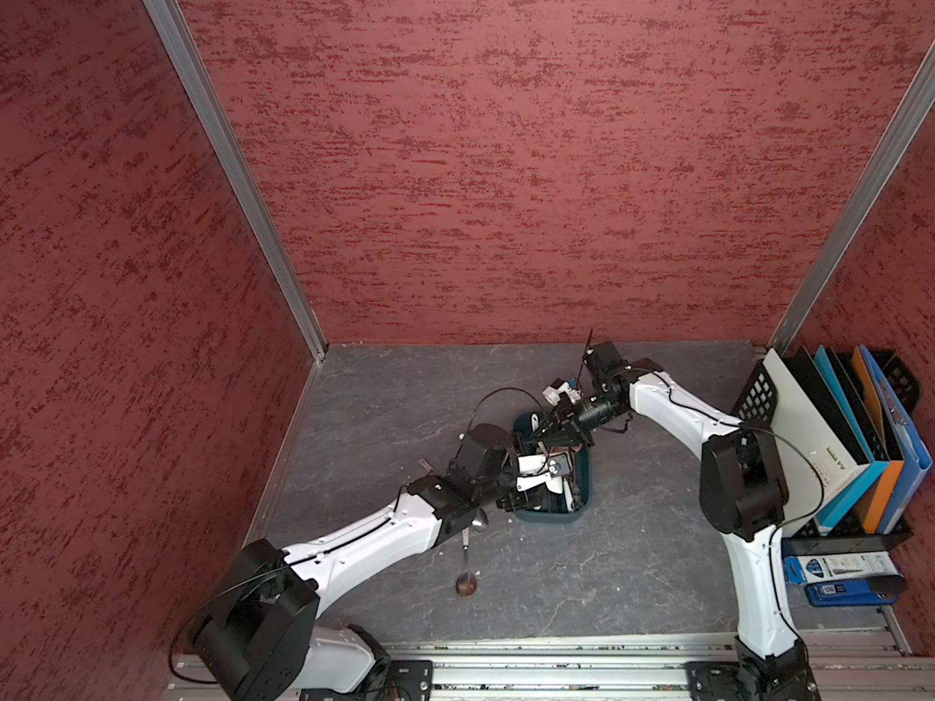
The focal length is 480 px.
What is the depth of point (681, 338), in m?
1.248
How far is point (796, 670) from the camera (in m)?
0.660
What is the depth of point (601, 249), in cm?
103.7
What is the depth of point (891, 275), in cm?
89.0
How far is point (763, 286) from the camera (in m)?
1.127
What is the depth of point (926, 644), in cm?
80.7
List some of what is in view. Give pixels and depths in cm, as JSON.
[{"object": "orange folder", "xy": [873, 518], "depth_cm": 81.0}, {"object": "blue binder", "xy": [918, 461], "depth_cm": 69.3}, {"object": "blue box under rack", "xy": [830, 580], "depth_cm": 84.5}]
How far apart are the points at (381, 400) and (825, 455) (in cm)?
88.8
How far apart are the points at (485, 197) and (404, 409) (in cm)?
50.2
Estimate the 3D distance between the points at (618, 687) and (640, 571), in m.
0.192
